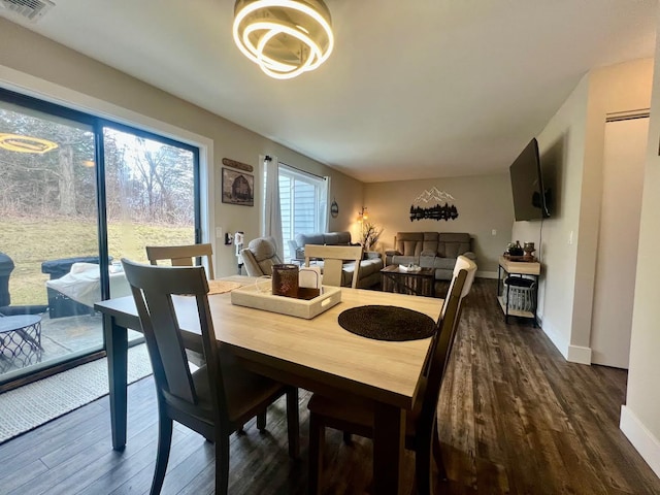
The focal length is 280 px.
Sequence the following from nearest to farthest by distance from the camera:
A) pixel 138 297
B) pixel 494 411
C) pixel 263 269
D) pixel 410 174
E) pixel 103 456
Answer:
pixel 138 297, pixel 103 456, pixel 494 411, pixel 263 269, pixel 410 174

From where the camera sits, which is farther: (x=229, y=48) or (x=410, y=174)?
(x=410, y=174)

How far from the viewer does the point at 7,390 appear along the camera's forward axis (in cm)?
184

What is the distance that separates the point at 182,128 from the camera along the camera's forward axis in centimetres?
275

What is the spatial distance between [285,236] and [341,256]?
3.13 m

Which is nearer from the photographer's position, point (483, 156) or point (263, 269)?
point (263, 269)

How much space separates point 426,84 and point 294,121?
1.53 m

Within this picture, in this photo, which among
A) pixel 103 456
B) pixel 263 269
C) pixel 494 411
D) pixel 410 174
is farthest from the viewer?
pixel 410 174

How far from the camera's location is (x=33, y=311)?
2021mm

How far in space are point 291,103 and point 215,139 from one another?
98 centimetres

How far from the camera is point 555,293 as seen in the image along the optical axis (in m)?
2.78

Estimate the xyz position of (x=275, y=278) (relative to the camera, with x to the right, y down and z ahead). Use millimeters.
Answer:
(-260, 151, 1343)

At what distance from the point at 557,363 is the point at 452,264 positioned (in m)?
3.58

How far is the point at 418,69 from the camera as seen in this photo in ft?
7.19

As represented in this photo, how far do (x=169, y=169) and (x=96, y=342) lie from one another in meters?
1.70

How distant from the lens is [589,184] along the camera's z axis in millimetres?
2217

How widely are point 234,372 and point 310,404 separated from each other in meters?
0.39

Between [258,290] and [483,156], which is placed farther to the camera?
[483,156]

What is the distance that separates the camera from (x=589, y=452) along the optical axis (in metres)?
1.42

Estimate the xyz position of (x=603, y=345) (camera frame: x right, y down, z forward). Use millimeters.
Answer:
(2233, 803, 2285)

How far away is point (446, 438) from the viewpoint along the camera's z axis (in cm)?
151

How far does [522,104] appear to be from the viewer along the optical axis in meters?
2.81

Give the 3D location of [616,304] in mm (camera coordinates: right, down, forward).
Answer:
(2273, 455, 2225)
